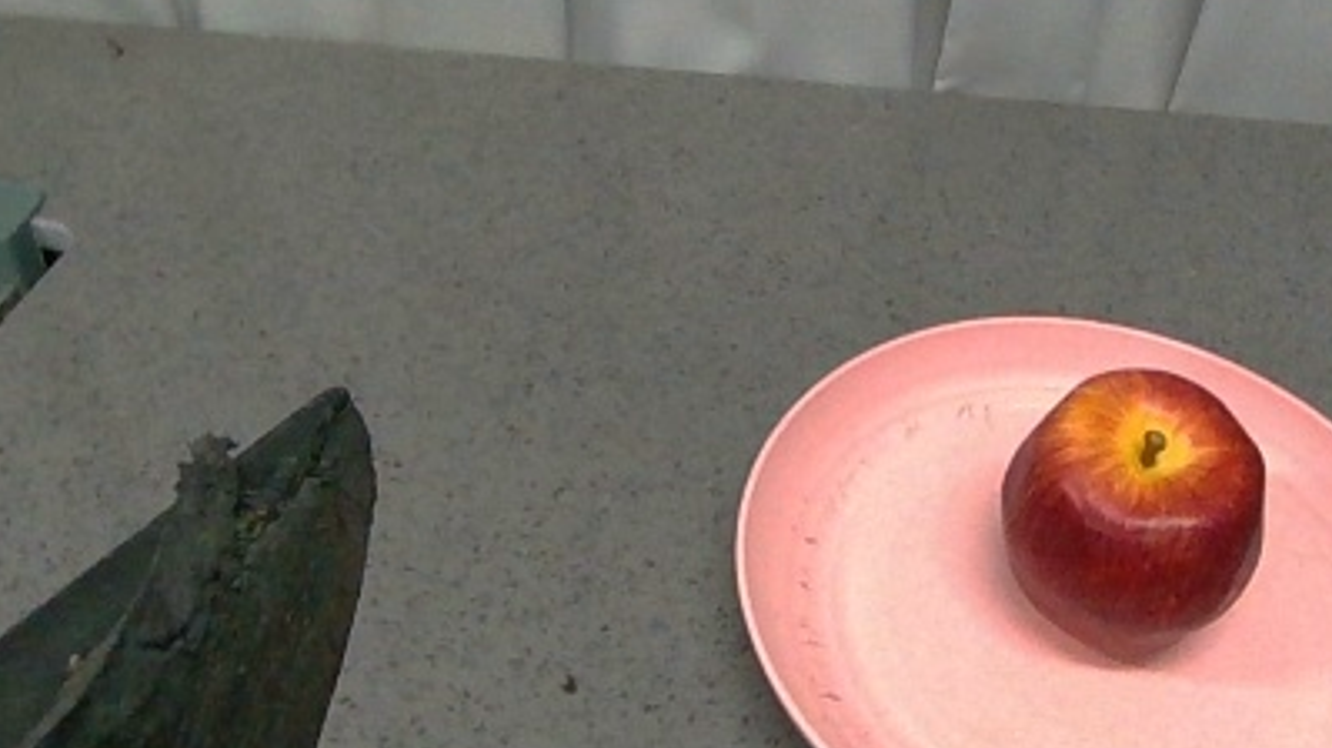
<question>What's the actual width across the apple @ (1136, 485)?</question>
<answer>8.3 centimeters</answer>
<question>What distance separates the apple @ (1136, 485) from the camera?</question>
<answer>38.3 centimeters</answer>
